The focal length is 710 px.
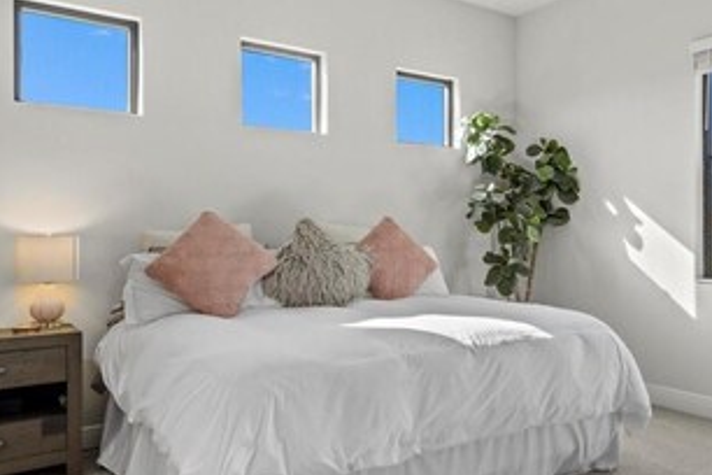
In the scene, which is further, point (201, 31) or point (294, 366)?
point (201, 31)

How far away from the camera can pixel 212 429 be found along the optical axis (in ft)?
7.48

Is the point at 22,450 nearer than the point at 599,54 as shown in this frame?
Yes

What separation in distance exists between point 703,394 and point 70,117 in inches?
152

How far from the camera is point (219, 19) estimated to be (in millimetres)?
4389

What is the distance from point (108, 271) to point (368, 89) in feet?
6.50

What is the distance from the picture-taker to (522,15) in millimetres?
5493

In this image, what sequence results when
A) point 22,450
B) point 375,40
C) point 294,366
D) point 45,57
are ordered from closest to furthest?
point 294,366 → point 22,450 → point 45,57 → point 375,40

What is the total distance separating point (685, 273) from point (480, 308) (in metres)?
1.59

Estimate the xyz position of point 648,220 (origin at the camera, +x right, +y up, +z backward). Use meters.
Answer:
(1.92, 0.12, -4.39)

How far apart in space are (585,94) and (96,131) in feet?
10.2

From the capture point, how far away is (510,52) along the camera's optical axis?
5550 millimetres

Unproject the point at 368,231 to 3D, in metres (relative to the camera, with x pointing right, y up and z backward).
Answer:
(0.10, 0.04, -4.37)

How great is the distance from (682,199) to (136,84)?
3.26 metres

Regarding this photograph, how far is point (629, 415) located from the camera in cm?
311

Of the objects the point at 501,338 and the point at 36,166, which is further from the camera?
the point at 36,166

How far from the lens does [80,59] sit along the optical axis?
4164mm

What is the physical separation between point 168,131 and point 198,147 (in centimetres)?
18

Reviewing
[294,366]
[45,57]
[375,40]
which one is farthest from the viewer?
[375,40]

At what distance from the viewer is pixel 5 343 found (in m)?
3.35

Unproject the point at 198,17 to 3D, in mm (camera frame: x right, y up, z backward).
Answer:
(-856, 1262, -4331)

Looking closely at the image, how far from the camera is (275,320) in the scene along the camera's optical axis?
10.6ft

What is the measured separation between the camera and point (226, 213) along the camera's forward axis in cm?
440
